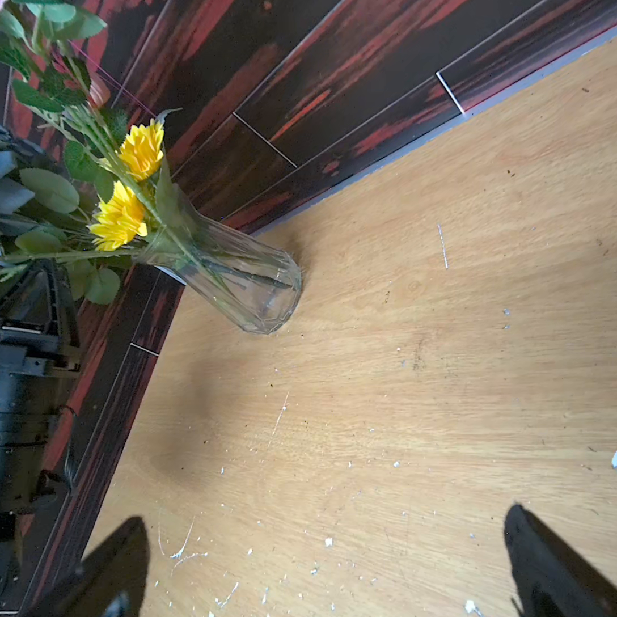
1. If the yellow sunflower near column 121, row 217 and the vase were packed in a box in reverse order from how the photo shows them, which side would the vase be on, left or right?
Left
2. If this image were rotated 180 degrees, on which side of the yellow sunflower would the vase be, right or left?
Left
